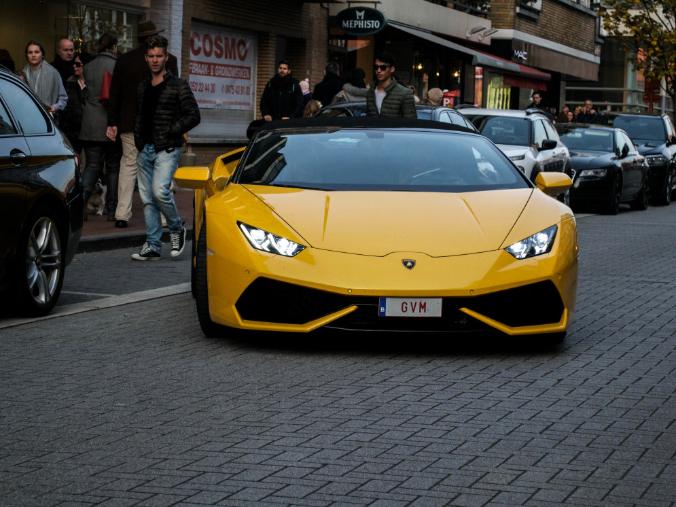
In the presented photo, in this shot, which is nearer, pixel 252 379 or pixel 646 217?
pixel 252 379

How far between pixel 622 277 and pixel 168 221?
4090 mm

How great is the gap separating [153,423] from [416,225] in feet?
7.63

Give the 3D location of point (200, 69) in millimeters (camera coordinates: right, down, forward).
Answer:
(-2478, -3319, 22988)

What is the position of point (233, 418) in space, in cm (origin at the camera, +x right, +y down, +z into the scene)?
(-45, 72, 552)

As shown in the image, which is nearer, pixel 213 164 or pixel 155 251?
pixel 213 164

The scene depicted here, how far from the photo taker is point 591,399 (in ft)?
20.0

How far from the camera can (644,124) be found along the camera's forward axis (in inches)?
1054

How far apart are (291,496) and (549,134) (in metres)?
15.5

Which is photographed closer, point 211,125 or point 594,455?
point 594,455

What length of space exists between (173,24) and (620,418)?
16.8m

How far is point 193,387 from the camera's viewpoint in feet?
20.3

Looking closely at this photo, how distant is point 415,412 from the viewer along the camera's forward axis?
224 inches

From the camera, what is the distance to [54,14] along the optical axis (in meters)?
19.0

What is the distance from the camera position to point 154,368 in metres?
6.69

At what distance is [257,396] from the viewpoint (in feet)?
19.6

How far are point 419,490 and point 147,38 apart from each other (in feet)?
25.0

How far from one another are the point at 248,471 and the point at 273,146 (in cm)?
396

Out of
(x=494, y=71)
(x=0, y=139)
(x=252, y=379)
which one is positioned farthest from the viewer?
(x=494, y=71)

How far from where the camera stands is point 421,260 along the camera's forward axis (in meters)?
6.94

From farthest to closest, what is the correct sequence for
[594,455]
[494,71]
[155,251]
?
[494,71]
[155,251]
[594,455]

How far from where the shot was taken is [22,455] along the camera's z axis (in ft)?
16.1

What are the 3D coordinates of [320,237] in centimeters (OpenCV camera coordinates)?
(-10, -9, 703)
